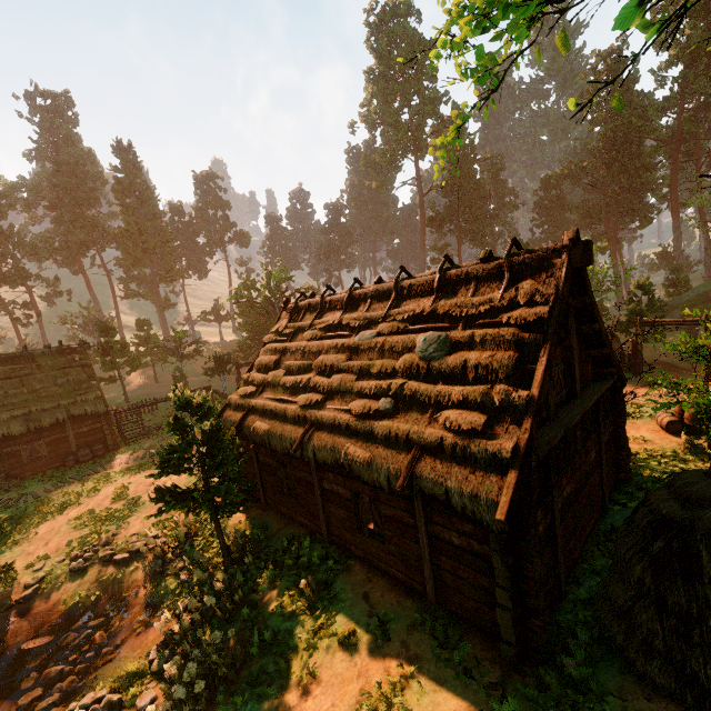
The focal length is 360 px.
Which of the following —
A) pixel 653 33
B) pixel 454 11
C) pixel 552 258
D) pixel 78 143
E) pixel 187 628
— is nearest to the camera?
pixel 454 11

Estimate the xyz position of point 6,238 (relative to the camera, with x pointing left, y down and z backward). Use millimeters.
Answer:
(45731, -15341, -46531)

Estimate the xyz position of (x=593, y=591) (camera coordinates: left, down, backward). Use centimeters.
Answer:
(-537, 532, -802)

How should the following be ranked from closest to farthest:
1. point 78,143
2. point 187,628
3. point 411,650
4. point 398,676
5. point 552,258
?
point 398,676, point 411,650, point 552,258, point 187,628, point 78,143

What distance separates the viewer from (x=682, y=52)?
41750 mm

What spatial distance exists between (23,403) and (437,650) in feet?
90.8

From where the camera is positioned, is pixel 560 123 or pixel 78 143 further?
pixel 560 123

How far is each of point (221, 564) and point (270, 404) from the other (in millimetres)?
5647

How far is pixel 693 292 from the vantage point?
35812 mm

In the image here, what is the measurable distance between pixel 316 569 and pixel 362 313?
317 inches

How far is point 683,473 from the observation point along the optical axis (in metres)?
6.00

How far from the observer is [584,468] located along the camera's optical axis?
9469 millimetres

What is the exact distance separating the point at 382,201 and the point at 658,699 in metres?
73.6

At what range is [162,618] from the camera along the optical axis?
32.1 feet

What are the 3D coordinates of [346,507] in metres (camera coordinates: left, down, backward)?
(0.27, 4.35, -10.20)

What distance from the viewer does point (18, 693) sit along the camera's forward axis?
384 inches

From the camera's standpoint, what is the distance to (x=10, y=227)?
164 feet

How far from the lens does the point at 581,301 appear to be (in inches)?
357

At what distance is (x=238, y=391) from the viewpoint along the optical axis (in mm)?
14719

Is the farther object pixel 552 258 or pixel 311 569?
pixel 311 569

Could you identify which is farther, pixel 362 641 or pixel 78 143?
pixel 78 143

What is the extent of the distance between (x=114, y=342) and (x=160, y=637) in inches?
1291

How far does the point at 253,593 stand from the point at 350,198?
236 ft
